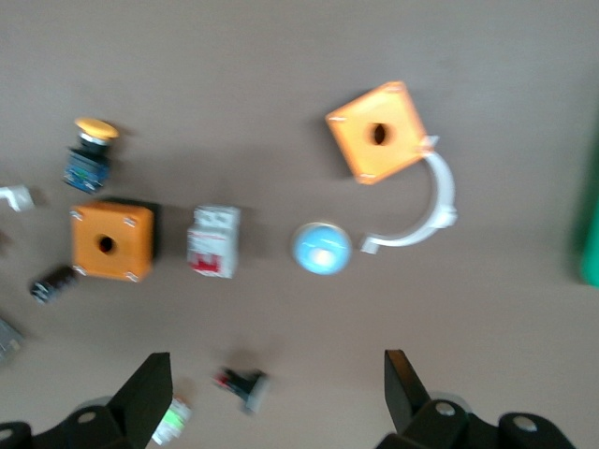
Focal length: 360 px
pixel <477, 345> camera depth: 0.483 m
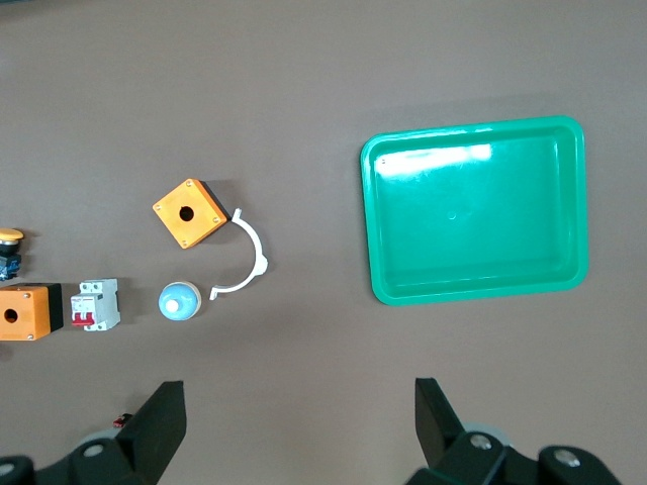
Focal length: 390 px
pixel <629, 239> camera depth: 0.614 m
